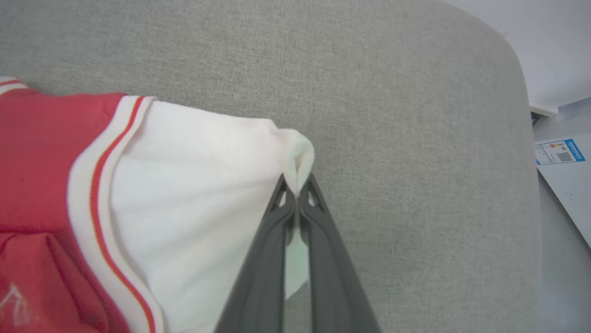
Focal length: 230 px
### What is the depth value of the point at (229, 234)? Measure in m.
0.134 meters

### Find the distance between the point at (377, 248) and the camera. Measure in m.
0.159 meters

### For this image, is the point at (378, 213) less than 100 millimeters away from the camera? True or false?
false

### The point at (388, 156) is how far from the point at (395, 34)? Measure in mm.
118 millimeters

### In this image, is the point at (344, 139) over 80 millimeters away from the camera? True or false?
true

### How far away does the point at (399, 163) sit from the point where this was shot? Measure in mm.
175 millimeters

